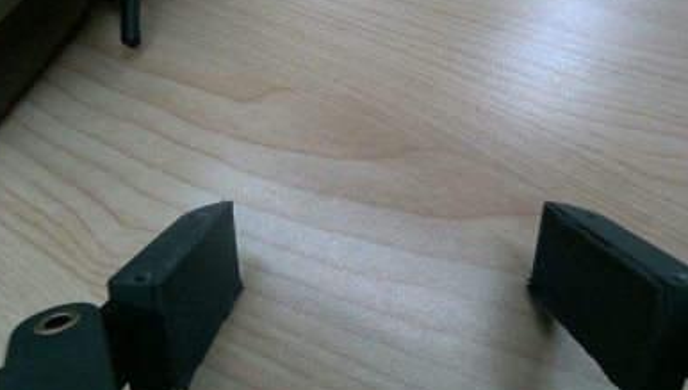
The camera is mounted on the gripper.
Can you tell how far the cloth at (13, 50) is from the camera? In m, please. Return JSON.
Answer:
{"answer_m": 0.132}
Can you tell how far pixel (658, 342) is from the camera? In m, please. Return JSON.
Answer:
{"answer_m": 0.058}
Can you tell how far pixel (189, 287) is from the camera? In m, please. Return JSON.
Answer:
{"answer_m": 0.068}
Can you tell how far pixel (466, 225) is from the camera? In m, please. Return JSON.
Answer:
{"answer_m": 0.110}
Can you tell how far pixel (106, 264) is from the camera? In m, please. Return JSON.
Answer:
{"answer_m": 0.108}
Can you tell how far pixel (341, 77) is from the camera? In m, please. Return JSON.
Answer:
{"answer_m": 0.140}
